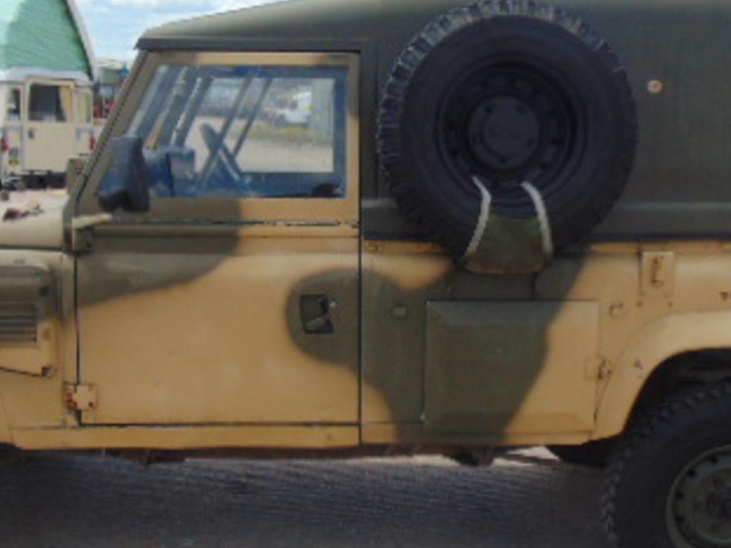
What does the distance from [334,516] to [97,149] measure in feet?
6.45

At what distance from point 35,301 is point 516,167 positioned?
5.67 feet

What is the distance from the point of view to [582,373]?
410 cm

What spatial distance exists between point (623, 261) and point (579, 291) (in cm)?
19

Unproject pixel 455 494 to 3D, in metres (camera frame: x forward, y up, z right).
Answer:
(5.42, -1.03, 0.42)

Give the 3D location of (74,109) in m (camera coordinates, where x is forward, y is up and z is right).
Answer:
(18.88, 2.67, -4.73)

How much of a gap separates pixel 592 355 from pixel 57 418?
1.91 m

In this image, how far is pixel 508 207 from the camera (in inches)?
153

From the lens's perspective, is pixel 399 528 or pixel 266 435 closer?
pixel 266 435

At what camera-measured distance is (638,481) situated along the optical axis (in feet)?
13.6

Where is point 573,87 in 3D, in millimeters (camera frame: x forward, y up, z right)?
(3844, 618, 690)

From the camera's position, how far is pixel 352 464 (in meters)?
5.82

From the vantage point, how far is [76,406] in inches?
162

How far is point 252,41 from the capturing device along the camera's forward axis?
4.04m

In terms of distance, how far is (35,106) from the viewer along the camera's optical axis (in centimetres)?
1826

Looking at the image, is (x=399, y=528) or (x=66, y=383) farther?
(x=399, y=528)

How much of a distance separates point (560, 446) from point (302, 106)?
5.84 ft

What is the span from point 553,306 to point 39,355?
181 cm

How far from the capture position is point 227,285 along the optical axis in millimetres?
4044

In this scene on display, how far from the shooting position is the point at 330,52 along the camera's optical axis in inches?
159

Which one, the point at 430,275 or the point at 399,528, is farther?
the point at 399,528
